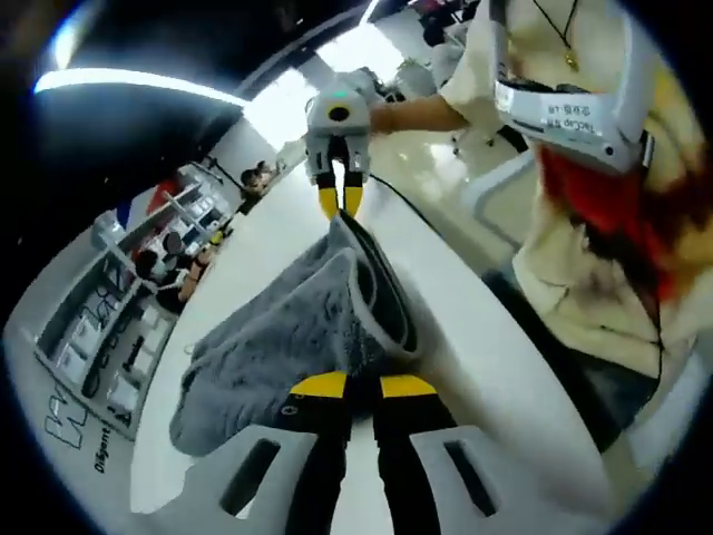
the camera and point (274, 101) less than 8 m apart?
Yes.
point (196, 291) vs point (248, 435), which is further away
Point (196, 291) is the more distant one.
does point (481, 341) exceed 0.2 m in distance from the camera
No.
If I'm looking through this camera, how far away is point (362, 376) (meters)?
Roughly 0.107 m.
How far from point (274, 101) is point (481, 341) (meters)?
Roughly 6.211 m.
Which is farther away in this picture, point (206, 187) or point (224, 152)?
Point (224, 152) is more distant.
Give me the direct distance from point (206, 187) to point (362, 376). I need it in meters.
Roughly 5.369 m.
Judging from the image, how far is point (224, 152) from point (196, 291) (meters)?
About 5.311 m apart.
